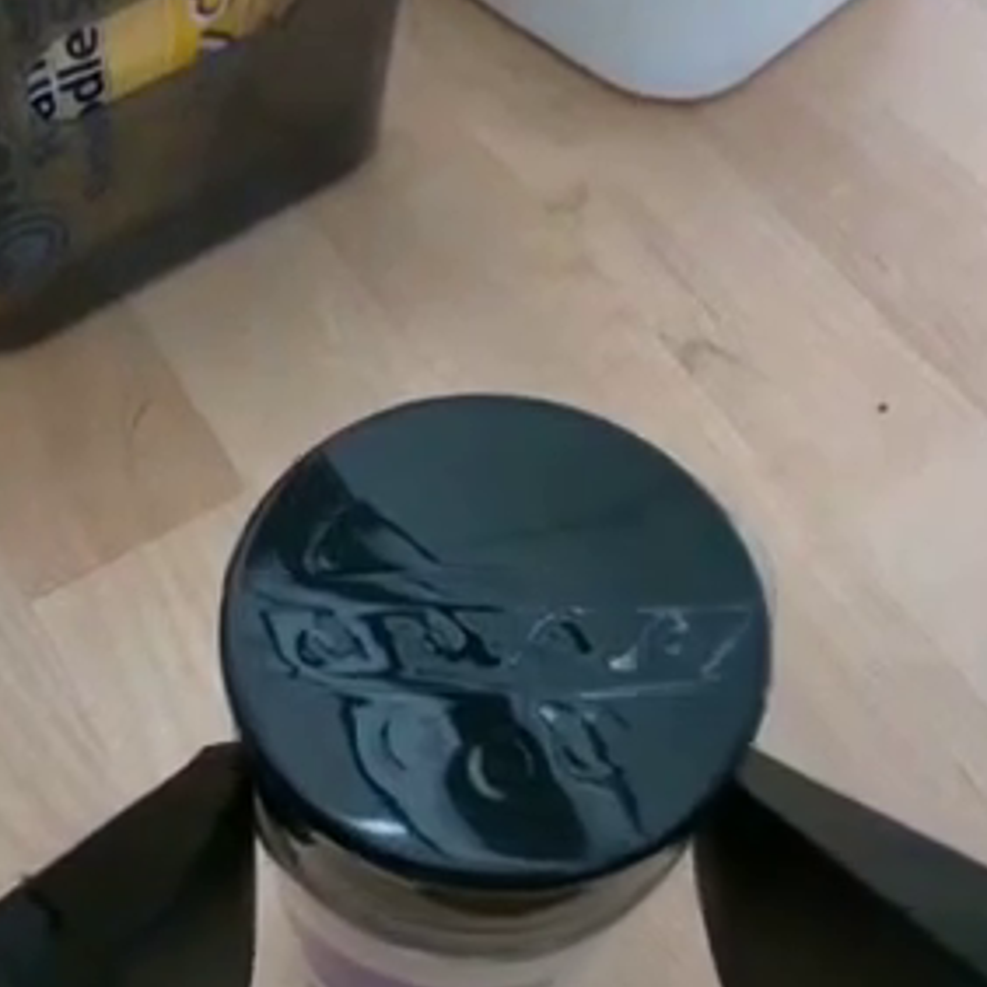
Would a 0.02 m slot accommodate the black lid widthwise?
No.
